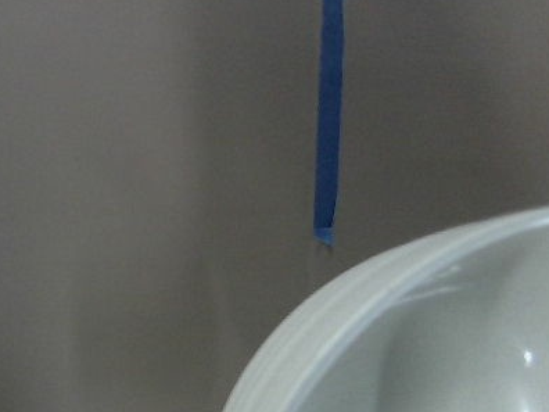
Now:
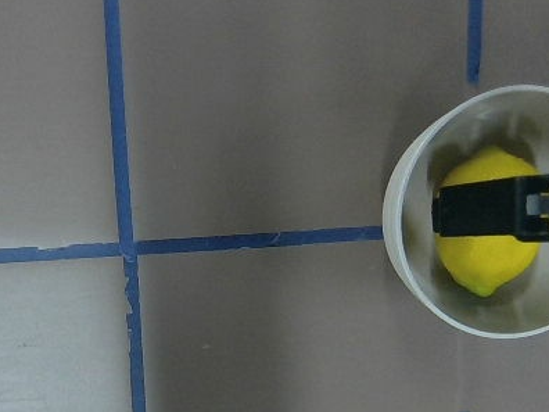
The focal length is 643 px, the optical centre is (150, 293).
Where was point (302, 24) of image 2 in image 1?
[22, 116]
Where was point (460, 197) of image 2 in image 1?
moved
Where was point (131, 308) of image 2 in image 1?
out of view
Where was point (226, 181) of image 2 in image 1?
out of view
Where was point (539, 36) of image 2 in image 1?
[428, 169]
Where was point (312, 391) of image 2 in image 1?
out of view
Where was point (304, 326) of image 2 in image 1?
out of view
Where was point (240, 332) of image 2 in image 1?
out of view
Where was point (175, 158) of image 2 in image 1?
out of view
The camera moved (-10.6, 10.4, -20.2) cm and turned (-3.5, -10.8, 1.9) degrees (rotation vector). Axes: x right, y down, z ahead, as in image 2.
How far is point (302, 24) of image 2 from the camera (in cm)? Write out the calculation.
In image 1: (22, 116)
Lens distortion: small
Without the rotation = (22, 116) rotated by (3.5, 10.8, -1.9) degrees = (137, 79)
Disparity in x = 137 - 302 = -165 px
Pixels from centre = 137 - 150 = -13 px
Depth = (focal length * move right - pixels from centre * move ahead) / disparity = (643 * (-10.6) - (-13) * (-20.2)) / (-165) = (-6815.8 - 262.6) / (-165) = -7078.4 / (-165) = 42.9 cm
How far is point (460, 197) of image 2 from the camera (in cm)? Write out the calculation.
In image 1: it moved, so can't triangulate
Depth ~ 35.2 cm
